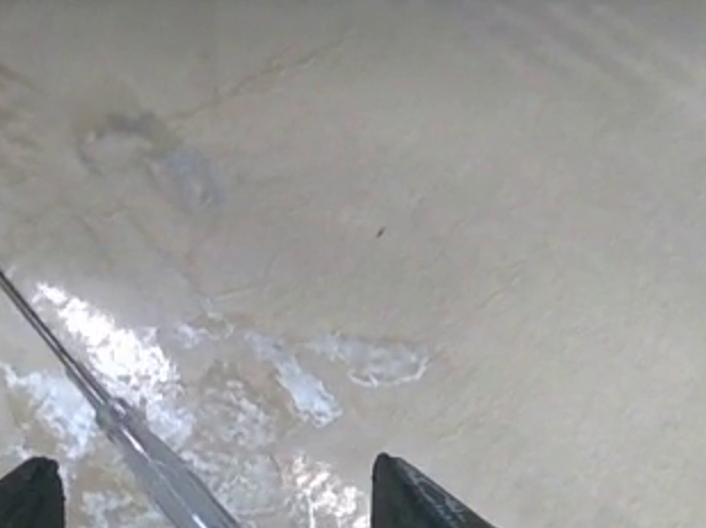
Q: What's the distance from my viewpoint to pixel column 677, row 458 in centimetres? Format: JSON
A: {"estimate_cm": 25}
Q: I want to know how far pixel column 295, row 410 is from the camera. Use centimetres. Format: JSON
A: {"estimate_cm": 24}
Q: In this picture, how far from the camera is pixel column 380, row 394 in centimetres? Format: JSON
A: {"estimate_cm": 24}
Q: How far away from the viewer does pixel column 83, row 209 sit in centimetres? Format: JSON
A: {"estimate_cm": 26}
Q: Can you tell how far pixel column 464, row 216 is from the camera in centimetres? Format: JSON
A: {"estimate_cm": 26}
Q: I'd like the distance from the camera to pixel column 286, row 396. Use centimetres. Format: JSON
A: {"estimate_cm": 24}
